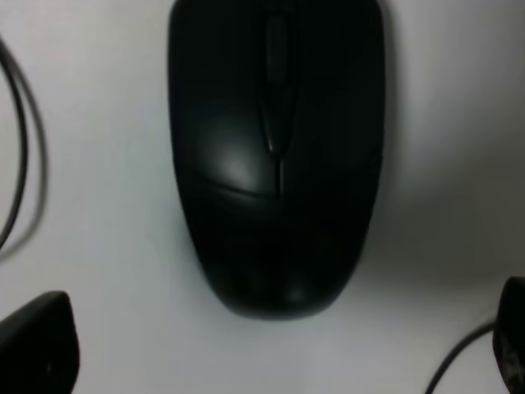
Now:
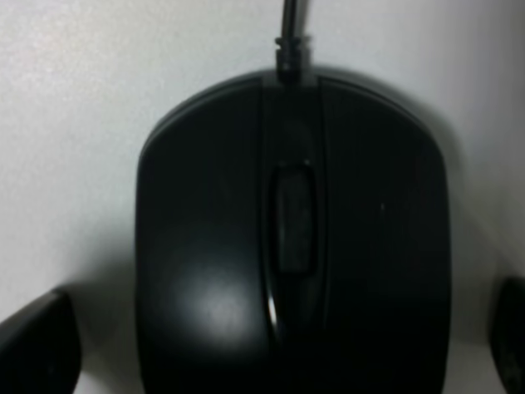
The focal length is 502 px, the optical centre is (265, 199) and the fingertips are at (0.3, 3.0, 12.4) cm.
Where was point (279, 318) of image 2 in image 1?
[269, 122]
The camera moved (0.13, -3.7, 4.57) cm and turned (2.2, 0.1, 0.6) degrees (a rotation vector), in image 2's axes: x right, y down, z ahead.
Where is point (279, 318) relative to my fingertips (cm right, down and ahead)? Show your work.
Same point in image 1: (269, 122)
Lens distortion: small
Without the rotation = (269, 122) rotated by (-2.2, -0.1, -0.6) degrees = (267, 142)
Parallax in y = 142 - 318 = -176 px
Pixels from centre = 142 - 199 = -57 px
Depth = (focal length * move down - pixels from centre * move ahead) / parallax = (502 * (-3.7) - (-57) * 4.57) / (-176) = (-1857.4 - (-260.49)) / (-176) = -1596.91 / (-176) = 9.1 cm
Right of the camera = (x - centre x) * depth / focal length = (279 - 265) * 9.1 / 502 = 0.3 cm
Down from the camera = (y - centre y) * depth / focal length = (318 - 199) * 9.1 / 502 = 2.2 cm
Offset = (right, down, depth) - fingertips = (0.3, 2.2, 9.1) - (0.3, 3.0, 12.4) = (0.0, -0.8, -3.3) cm
If I closed now, would that point be between the fingertips? no
